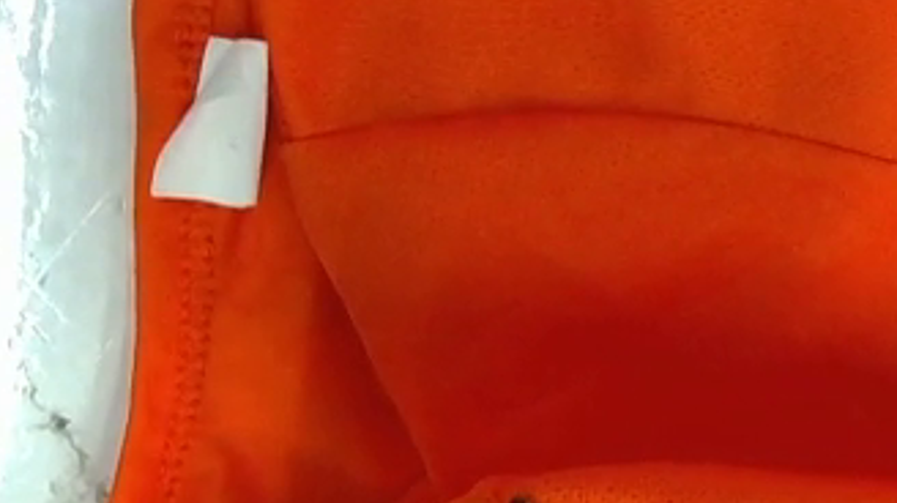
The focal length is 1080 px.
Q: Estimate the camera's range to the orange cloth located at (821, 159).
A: 19.2 cm, roughly.
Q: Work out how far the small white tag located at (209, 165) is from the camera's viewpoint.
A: I'd say 16.9 cm.
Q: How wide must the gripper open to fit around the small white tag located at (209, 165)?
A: About 1.2 cm.
